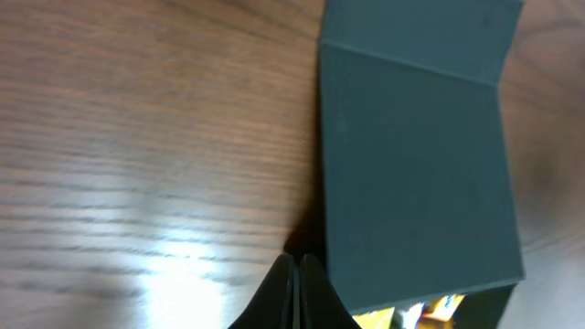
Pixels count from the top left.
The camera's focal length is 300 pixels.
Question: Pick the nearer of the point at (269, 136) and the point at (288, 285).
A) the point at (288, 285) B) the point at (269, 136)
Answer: A

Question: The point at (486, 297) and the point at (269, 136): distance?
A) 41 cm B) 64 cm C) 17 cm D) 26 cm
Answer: D

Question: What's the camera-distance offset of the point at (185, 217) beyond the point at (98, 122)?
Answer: 4 cm

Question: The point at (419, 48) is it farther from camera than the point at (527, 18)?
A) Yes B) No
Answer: B

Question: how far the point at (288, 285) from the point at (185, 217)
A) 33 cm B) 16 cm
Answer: B

